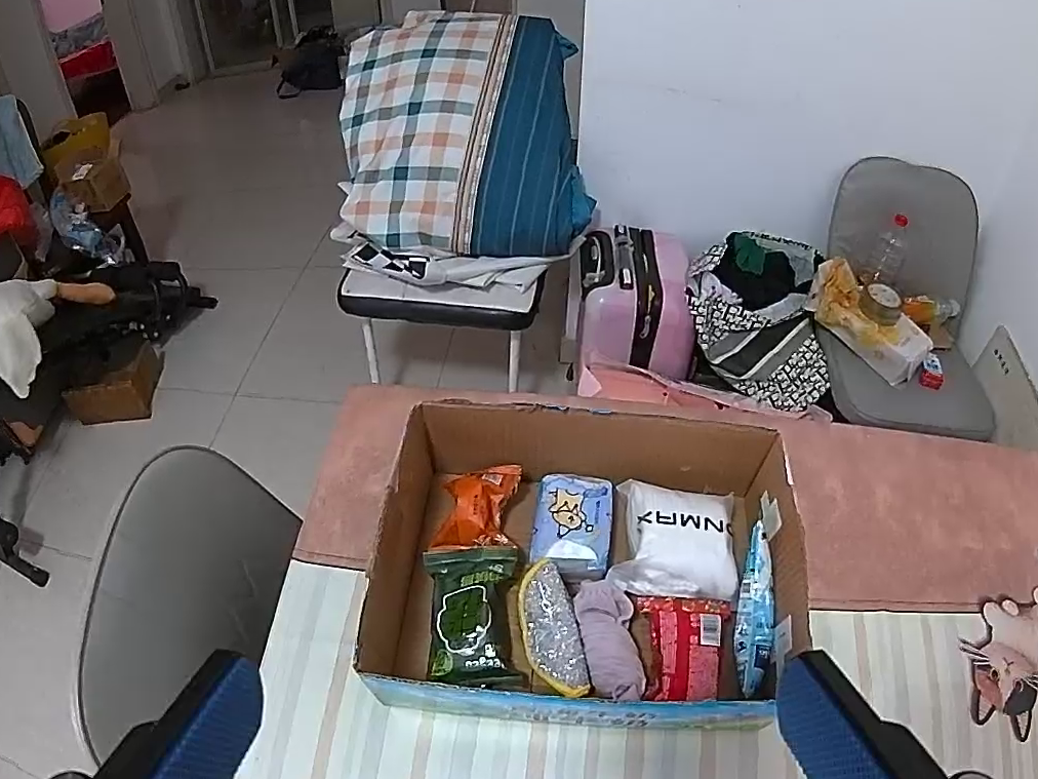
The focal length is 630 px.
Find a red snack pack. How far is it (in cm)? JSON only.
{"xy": [684, 626], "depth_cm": 50.0}
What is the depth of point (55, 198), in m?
1.530
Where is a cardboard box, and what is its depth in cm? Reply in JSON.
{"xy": [120, 395], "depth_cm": 158.0}
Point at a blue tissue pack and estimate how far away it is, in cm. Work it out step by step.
Location: (575, 506)
Edge pixels: (532, 523), (610, 531)
Size in the image = sqrt((610 - 532)^2 + (531 - 523)^2) = 78 px
Real size ≈ 7.2 cm
Distance = focal length * real size / size in the image = 630 * 7.2 / 78 = 58.2 cm
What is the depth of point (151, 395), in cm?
166.9
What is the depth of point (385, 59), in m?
1.118
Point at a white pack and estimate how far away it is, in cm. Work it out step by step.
Location: (678, 534)
Edge pixels: (627, 536), (732, 550)
Size in the image = sqrt((732 - 627)^2 + (550 - 536)^2) = 106 px
Real size ≈ 9.4 cm
Distance = focal length * real size / size in the image = 630 * 9.4 / 106 = 55.9 cm
